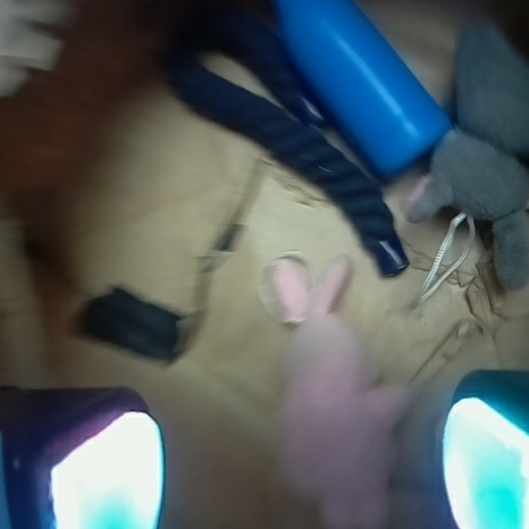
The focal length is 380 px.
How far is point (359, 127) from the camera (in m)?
0.147
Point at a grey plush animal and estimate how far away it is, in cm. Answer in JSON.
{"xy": [494, 153], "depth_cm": 12.9}
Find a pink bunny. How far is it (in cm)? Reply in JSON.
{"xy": [330, 414], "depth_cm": 12.8}
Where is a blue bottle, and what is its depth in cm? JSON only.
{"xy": [363, 80], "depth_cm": 14.0}
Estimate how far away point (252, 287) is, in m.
0.173
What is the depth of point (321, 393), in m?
0.130
